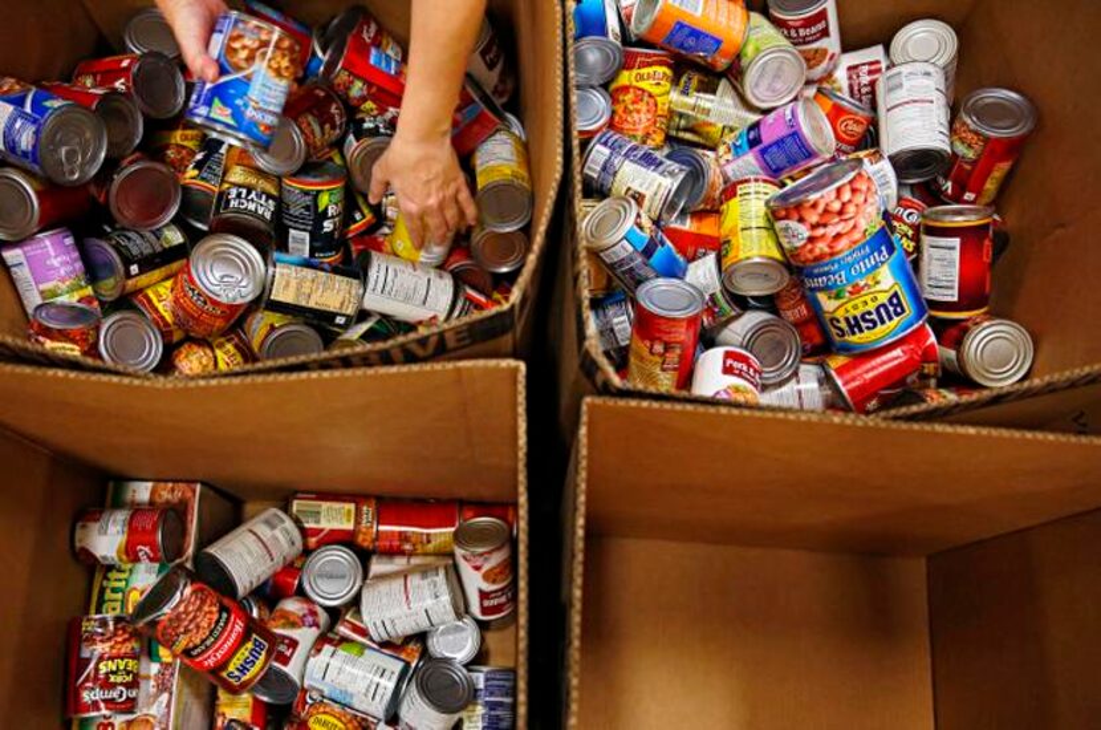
### Tell me the distance from the viewpoint to the surface at (958, 255).
[A] 2.54m [B] 1.22m [C] 5.31m
B

### Give me the depth of the canned food @ (206, 631).
[A] 1.15m [B] 2.21m [C] 0.60m [D] 0.31m
A

### Camera distance of the silver can lid @ (999, 112)?
[A] 0.85m [B] 1.29m [C] 0.56m
B

### How far is the surface at (1035, 74) from me, looking through this camera?
[A] 1.28m [B] 1.93m
A

### Length of the straight line joining the surface at (958, 255) and the canned food @ (206, 631)?
[A] 5.38m [B] 2.80m [C] 1.46m [D] 0.76m
D

